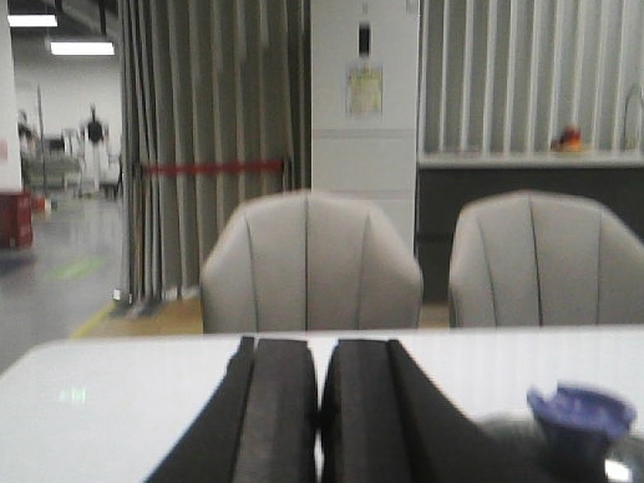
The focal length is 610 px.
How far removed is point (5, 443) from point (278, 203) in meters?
0.895

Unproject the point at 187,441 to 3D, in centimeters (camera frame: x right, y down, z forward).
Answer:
(-1.8, 2.6, 8.0)

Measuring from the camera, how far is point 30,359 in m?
0.822

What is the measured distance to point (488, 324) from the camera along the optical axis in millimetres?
1331

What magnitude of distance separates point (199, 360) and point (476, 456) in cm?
77.2

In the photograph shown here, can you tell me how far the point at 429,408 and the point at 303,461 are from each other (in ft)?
0.063

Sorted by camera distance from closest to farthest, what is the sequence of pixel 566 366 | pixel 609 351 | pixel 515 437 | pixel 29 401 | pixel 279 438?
1. pixel 279 438
2. pixel 515 437
3. pixel 29 401
4. pixel 566 366
5. pixel 609 351

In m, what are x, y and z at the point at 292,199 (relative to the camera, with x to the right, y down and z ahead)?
(-0.071, -0.099, 1.438)

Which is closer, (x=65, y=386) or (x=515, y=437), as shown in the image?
(x=515, y=437)

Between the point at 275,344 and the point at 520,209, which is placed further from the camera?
the point at 520,209

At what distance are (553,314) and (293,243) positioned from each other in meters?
0.611

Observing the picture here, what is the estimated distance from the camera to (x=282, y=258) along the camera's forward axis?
4.516 ft

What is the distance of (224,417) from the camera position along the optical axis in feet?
0.282

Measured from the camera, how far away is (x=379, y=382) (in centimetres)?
9.9

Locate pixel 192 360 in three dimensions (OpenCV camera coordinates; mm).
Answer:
(-172, 158, 817)

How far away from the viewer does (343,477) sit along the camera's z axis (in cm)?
8.1

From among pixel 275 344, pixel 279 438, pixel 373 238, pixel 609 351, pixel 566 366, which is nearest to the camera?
pixel 279 438

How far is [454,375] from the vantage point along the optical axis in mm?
768

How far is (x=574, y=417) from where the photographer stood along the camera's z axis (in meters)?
0.350

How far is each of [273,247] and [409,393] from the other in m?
1.287

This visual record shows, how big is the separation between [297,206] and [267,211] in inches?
2.97

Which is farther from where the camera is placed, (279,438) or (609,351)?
(609,351)

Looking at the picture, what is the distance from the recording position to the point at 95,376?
0.763 m
